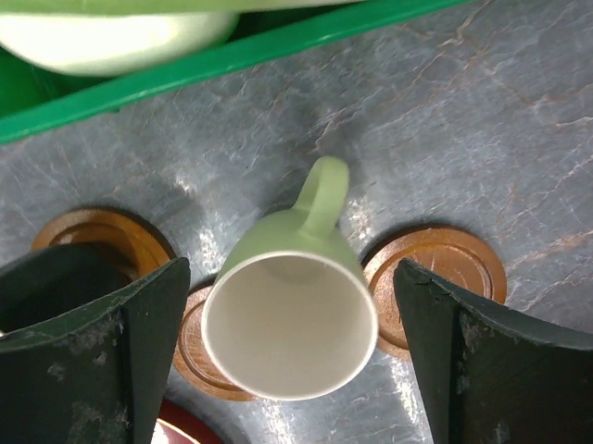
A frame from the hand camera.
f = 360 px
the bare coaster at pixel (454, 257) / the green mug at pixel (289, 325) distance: 0.125 metres
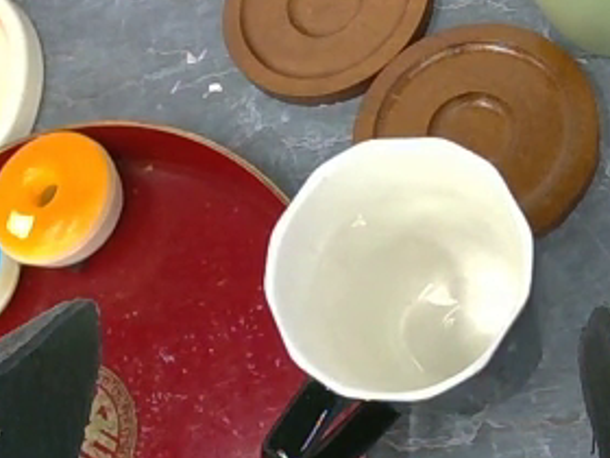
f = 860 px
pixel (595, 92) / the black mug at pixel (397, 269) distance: 0.161 metres
